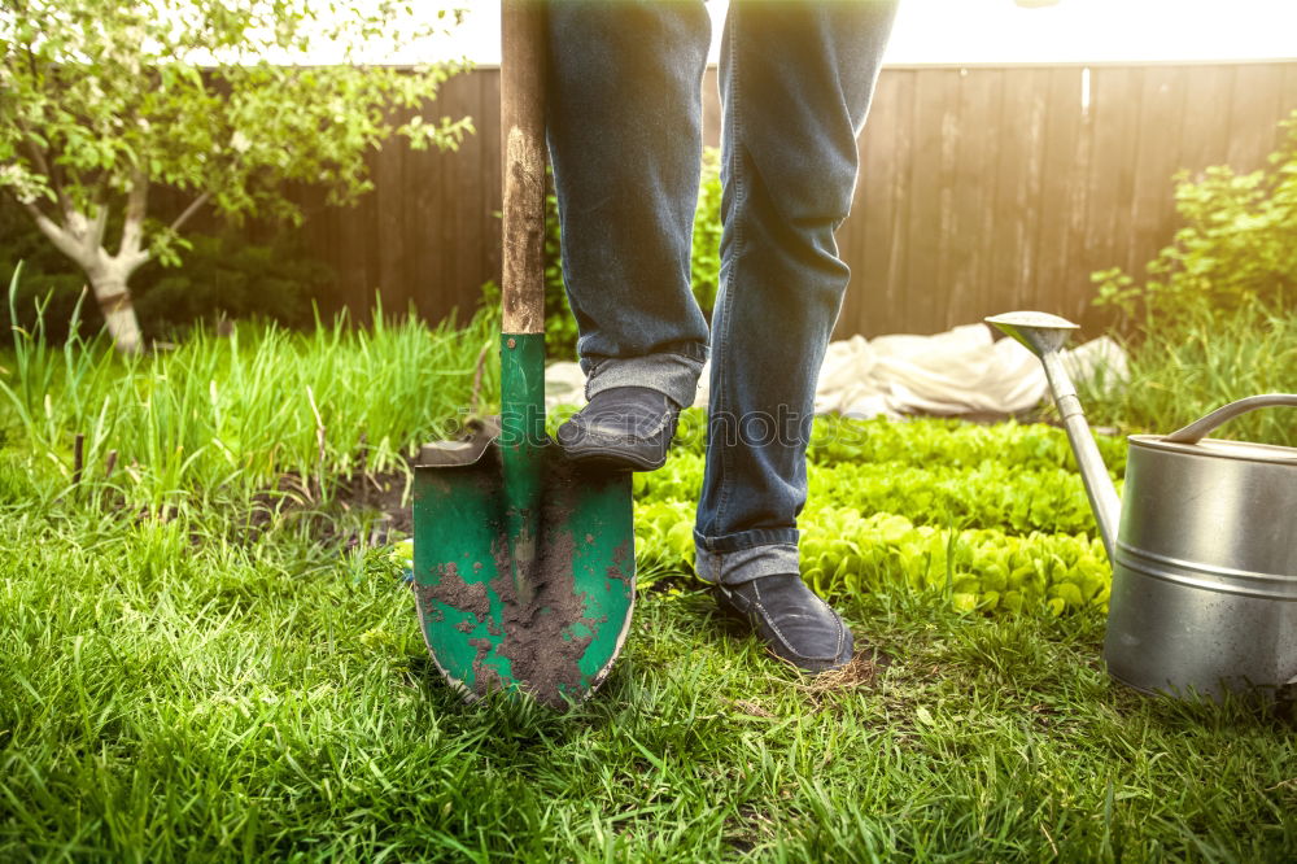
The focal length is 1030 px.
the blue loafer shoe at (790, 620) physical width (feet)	0.3
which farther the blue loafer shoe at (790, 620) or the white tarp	white tarp
